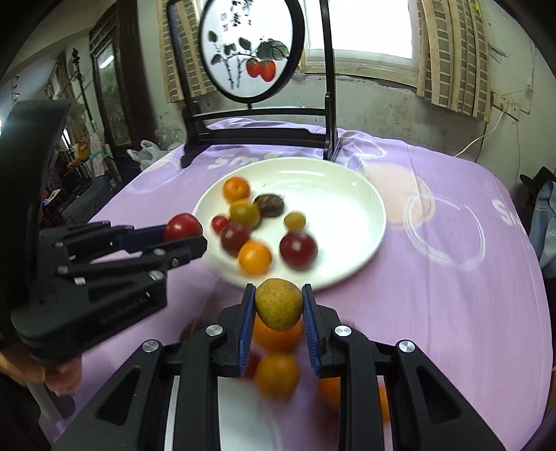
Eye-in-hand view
Checking the plate at (x=351, y=215) against the yellow-green fruit at (x=278, y=304), the one with less depth is the yellow-green fruit.
Of the pair point (x=437, y=251) and point (x=214, y=83), the one farther out is point (x=214, y=83).
The range from the camera to point (x=326, y=106) is 13 inches.
